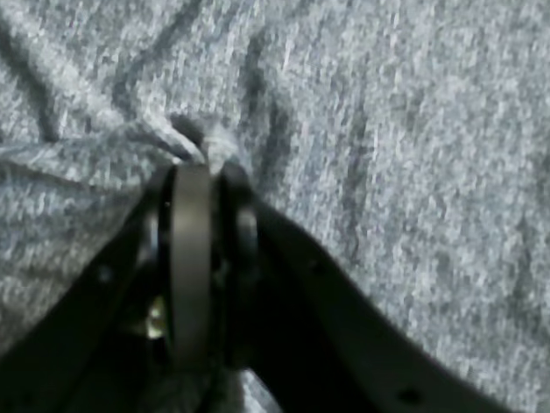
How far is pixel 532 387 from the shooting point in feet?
0.54

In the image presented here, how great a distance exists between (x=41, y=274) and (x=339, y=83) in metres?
0.12

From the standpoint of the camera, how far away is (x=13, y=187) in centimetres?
15.2

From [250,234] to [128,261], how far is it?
2.4 cm

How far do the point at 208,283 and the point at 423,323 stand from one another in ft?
0.31

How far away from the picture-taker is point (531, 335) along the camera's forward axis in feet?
0.54

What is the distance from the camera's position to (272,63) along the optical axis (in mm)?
168

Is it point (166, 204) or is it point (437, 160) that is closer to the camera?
point (166, 204)

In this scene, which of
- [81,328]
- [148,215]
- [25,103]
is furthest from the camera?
[25,103]

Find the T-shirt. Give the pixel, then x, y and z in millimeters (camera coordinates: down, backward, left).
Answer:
(436, 113), at (-31, -173, -54)

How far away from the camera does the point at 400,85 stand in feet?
0.57

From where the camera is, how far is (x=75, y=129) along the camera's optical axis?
157mm

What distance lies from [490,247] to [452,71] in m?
0.06

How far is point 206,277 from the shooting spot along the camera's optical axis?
0.304ft

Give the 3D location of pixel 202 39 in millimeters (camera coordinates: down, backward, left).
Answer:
(-58, -166, 26)

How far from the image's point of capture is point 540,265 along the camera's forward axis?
0.17 metres

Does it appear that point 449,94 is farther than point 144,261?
Yes

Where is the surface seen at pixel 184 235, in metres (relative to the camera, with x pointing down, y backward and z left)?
(0.006, -0.093, 0.018)
